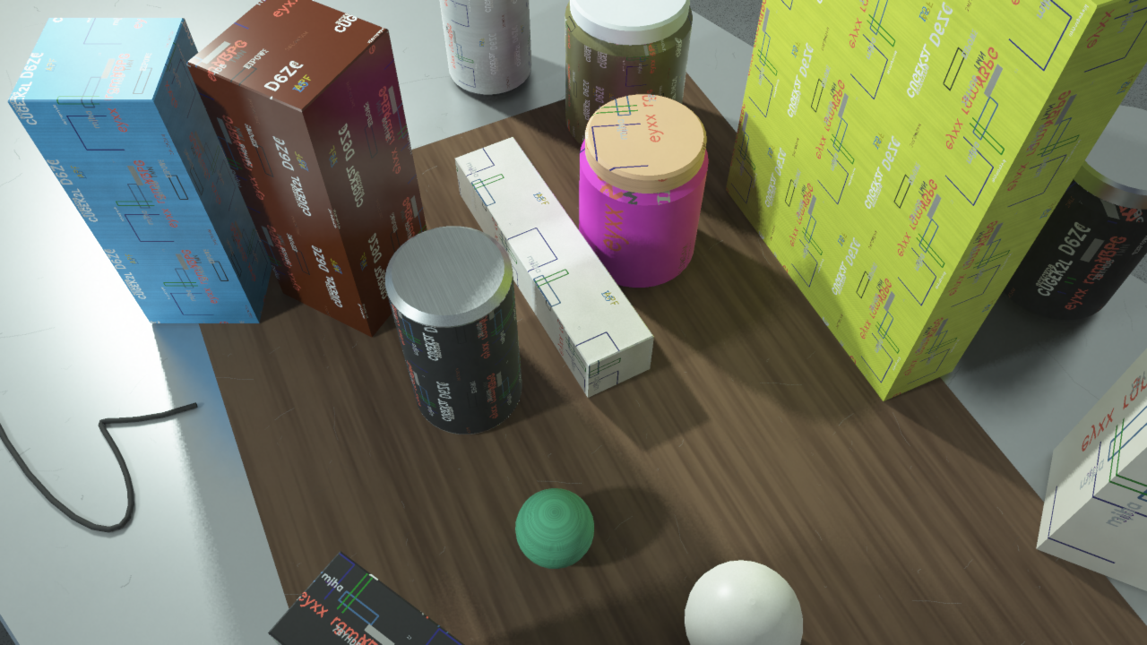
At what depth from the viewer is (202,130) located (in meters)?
0.519

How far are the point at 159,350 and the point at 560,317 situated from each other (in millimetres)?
260

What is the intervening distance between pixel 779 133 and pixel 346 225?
0.269 metres

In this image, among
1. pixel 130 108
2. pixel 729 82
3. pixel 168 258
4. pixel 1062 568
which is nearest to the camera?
pixel 130 108

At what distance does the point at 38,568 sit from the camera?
52.0 cm

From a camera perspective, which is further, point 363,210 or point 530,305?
point 530,305

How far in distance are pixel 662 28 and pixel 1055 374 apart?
33.3 cm

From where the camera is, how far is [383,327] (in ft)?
2.009

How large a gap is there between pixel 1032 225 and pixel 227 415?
466 millimetres

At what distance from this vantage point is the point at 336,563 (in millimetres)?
354

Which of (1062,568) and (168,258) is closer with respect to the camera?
(1062,568)

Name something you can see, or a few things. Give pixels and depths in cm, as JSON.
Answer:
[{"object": "box", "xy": [555, 268], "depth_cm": 59.3}]

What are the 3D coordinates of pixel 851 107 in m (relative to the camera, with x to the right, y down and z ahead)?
(0.149, -0.116, 0.505)

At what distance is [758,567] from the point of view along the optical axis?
47.0cm

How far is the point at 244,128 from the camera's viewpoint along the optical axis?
19.23 inches

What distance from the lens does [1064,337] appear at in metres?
0.609

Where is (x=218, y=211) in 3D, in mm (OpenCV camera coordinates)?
(-205, -64, 542)

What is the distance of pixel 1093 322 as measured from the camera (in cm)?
61.6
